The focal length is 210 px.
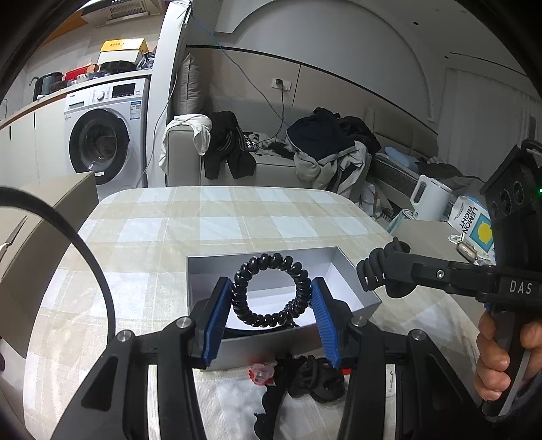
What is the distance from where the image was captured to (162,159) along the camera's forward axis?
39.08 inches

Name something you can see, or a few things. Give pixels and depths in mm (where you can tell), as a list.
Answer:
- open grey box (352, 274)
- black spiral hair tie (271, 289)
- checked cloth (237, 216): 404 mm
- washing machine (101, 141): 884 mm

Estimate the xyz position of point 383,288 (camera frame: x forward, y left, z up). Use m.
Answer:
(0.292, -0.182, -0.093)

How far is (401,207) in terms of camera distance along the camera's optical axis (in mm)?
1674

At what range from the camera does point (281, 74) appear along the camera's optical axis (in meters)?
1.436

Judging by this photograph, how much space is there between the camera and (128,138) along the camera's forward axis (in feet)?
2.851

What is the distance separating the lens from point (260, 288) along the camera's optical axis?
0.251 m

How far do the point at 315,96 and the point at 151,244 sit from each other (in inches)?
76.94

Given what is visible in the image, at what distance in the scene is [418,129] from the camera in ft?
6.753

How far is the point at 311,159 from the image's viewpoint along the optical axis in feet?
3.846

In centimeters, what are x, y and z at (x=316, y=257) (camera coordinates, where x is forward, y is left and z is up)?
(25.2, -5.6, -3.2)

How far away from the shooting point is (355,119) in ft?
4.269

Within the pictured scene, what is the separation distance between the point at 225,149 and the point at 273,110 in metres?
0.656

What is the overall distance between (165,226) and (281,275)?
0.745 feet

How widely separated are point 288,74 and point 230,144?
101.1cm

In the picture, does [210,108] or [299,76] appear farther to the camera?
[299,76]

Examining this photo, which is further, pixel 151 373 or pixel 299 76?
pixel 299 76

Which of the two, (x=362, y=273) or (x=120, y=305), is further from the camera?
(x=120, y=305)
